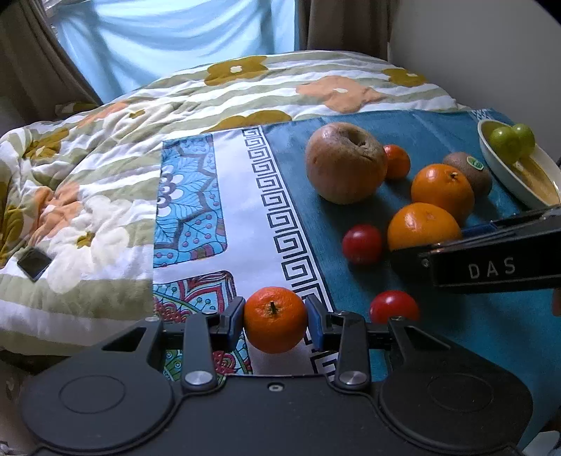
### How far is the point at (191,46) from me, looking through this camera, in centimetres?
106.9 cm

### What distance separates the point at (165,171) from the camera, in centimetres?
27.1 cm

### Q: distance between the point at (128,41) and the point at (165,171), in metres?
1.353 m

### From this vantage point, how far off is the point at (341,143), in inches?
7.2 in

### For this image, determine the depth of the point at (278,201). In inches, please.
9.3 in

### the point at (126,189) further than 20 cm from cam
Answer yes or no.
yes

